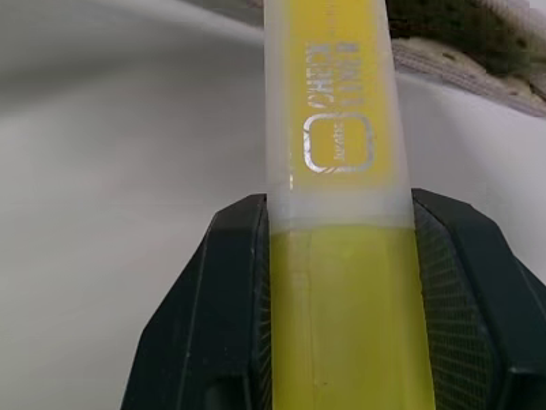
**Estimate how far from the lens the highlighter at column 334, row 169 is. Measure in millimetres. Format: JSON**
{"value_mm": 91}

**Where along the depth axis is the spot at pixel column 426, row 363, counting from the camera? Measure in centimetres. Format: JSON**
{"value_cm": 8}

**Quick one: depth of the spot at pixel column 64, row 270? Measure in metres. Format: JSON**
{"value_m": 0.16}

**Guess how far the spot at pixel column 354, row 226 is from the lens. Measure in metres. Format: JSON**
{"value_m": 0.09}

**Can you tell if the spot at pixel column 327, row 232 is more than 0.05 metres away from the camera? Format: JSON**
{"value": true}

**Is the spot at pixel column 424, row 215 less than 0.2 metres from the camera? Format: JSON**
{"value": true}

